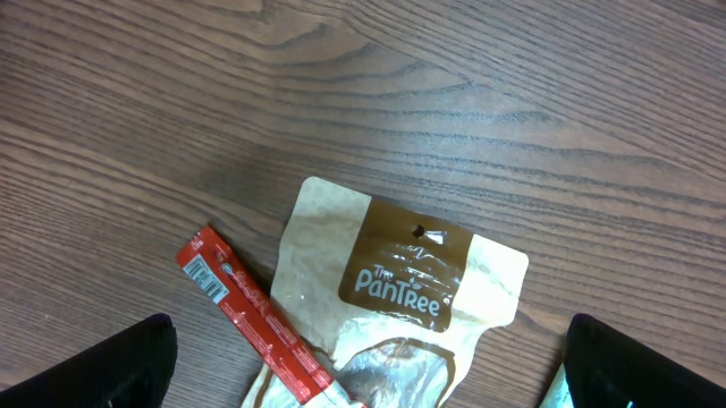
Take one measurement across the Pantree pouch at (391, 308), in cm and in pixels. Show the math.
Real size ≈ 13.4 cm
Edge pixels: (277, 269), (478, 338)
Apparent size = √((478 - 277)² + (338 - 269)²) = 213 px
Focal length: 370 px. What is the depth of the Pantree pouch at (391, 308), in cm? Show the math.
Distance = focal length × real size / apparent size = 370 × 13.4 / 213 = 23.3 cm
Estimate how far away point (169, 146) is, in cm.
22.7
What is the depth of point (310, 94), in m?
0.224
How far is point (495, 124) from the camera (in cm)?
22.9
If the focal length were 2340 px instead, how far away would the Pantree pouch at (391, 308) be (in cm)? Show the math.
Distance = focal length × real size / apparent size = 2340 × 13.4 / 213 = 147.2 cm
